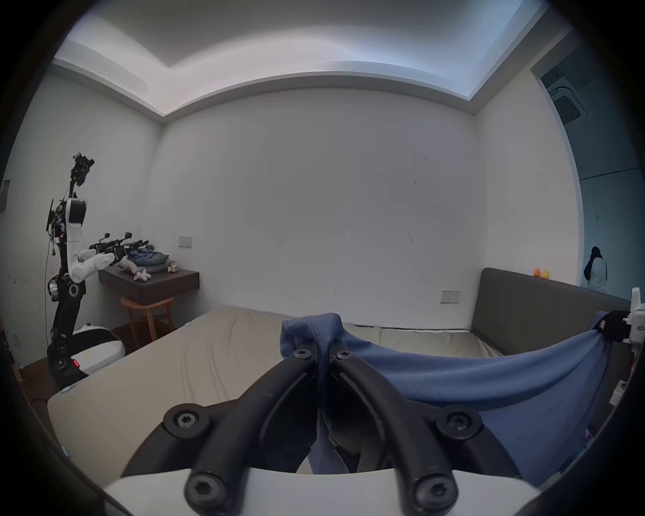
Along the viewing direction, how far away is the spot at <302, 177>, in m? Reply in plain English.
The depth of the spot at <302, 177> is 1.24 m.
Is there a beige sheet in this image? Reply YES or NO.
YES
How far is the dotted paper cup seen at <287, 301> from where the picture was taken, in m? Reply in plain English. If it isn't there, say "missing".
missing
